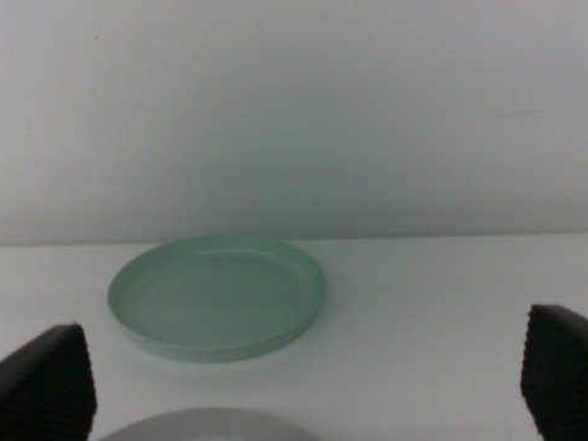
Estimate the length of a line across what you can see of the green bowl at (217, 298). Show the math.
True span ≈ 18.6 cm
Opposite edges: (109, 298), (322, 298)
Apparent span = 322 - 109 = 213 px
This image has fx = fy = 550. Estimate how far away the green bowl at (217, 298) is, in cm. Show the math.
Distance = focal length × true span / apparent span = 550 × 18.6 / 213 = 48.0 cm
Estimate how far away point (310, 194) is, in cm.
65.7
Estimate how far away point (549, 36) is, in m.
0.592
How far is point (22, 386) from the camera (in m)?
0.093
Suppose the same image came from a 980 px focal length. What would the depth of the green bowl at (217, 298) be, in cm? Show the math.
Distance = focal length × true span / apparent span = 980 × 18.6 / 213 = 85.6 cm
